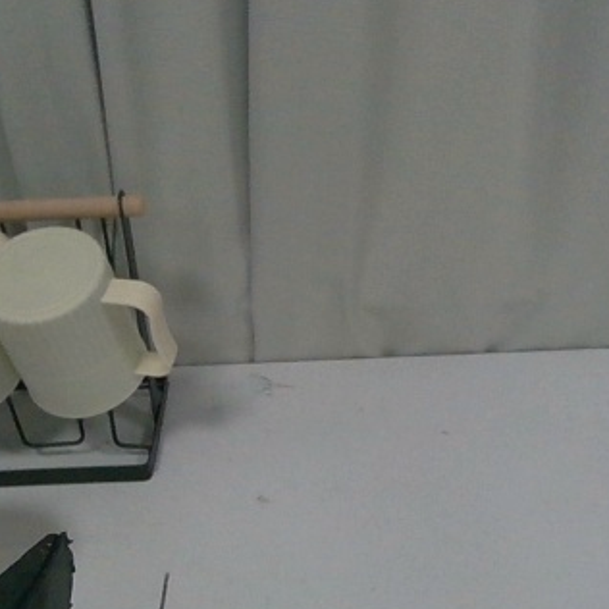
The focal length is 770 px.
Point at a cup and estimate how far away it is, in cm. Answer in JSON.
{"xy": [52, 299], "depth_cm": 42.8}
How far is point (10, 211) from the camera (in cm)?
49.4
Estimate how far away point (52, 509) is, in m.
0.51
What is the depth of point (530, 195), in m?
0.56
